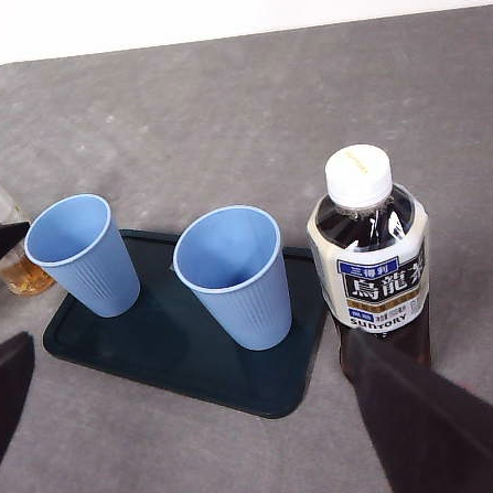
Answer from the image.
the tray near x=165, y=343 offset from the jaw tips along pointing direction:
27.9 centimeters
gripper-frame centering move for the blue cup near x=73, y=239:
left 11.4 centimeters / down 11.4 centimeters
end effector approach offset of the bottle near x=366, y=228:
12.9 centimeters
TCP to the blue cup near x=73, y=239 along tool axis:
33.9 centimeters
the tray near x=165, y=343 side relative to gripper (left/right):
left
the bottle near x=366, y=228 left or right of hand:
right
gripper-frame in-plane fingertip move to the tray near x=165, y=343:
left 2.3 centimeters / down 19.1 centimeters
